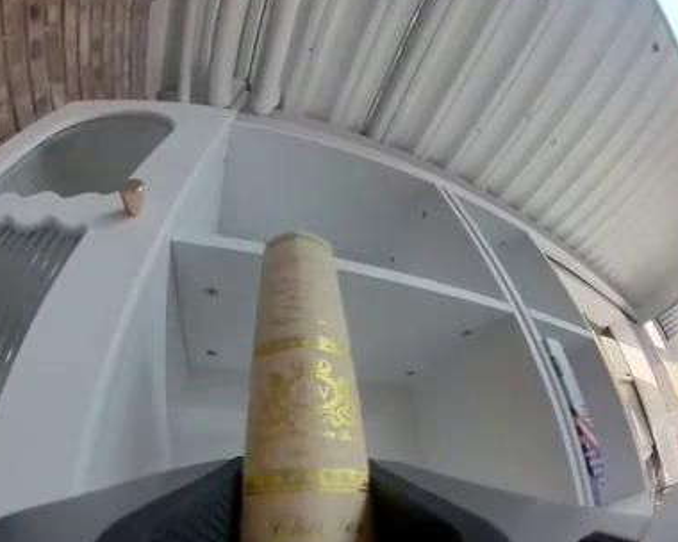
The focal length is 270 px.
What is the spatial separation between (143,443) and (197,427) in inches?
6.74

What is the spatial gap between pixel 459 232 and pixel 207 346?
427mm

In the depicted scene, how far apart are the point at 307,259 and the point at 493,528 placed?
0.382ft

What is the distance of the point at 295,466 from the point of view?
0.064m

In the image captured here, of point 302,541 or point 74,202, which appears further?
point 74,202

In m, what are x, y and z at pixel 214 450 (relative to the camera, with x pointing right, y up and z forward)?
(-0.158, -0.229, 0.273)

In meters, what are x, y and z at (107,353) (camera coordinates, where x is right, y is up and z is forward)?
(-0.113, -0.036, 0.099)

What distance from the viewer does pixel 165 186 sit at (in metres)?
0.208

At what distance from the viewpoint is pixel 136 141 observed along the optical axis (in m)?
0.298

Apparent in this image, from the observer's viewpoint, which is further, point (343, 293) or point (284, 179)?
point (284, 179)

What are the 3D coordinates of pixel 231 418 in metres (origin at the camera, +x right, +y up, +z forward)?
(-0.147, -0.200, 0.312)

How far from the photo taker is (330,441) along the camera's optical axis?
7.2 cm

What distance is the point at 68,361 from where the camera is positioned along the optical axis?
8.7 centimetres

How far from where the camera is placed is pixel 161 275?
17.7 cm

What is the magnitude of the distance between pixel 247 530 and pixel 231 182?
516 mm

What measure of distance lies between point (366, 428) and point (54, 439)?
15.88 inches

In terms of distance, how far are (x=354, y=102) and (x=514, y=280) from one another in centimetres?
118.7

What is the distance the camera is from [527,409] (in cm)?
26.0

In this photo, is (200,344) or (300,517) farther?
(200,344)

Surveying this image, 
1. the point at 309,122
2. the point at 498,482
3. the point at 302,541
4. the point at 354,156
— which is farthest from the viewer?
the point at 309,122

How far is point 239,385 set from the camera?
0.348 metres

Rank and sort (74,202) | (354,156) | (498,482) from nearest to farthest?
(74,202), (498,482), (354,156)

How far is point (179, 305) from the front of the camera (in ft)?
0.792
